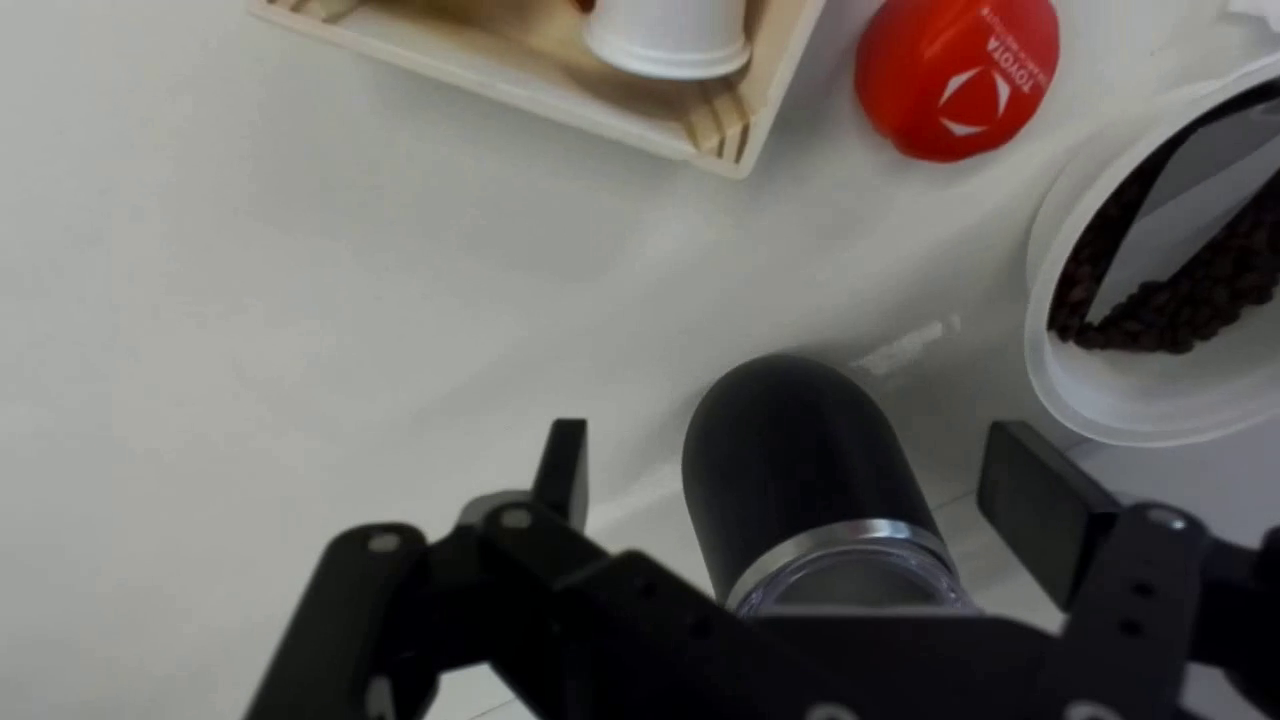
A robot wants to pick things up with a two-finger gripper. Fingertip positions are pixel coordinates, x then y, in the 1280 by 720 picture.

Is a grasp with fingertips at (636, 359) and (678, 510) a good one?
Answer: No

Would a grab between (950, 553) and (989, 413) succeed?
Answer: No

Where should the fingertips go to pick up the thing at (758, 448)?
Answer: [[691, 543], [947, 507]]

